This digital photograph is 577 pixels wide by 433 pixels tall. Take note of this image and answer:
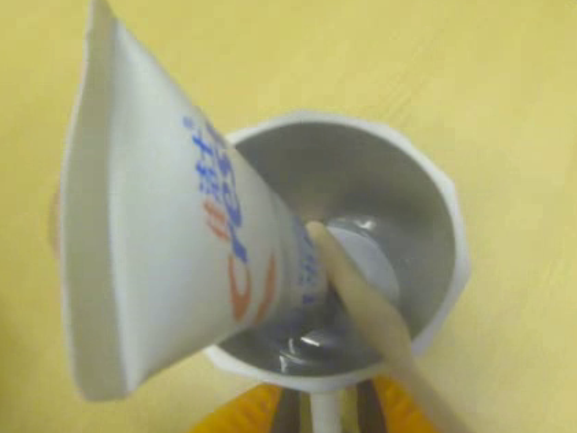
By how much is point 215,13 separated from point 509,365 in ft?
0.90

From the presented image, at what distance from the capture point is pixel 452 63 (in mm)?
229

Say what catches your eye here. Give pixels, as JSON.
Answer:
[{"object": "toothpaste", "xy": [145, 224]}, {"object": "toothbrush", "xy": [406, 361]}, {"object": "white cup", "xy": [440, 237]}]

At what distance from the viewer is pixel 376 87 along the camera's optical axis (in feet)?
0.74

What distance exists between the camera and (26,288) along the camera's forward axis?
7.77 inches

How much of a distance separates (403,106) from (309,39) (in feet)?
0.24

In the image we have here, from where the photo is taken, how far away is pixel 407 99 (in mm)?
220

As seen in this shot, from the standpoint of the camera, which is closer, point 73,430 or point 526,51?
point 73,430

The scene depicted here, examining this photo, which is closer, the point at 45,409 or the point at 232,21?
the point at 45,409

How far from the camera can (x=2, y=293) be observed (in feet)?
0.65

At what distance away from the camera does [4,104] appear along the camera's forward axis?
248 mm

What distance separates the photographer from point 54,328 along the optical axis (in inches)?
7.41

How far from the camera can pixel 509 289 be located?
0.18m

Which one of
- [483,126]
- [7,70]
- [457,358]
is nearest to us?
[457,358]

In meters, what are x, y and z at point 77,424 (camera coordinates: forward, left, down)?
(0.170, 0.098, 0.107)

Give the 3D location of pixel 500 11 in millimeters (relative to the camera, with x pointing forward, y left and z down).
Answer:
(247, -138, -155)

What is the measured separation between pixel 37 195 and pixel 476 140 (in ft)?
0.76

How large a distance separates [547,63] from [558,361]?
19.2 centimetres
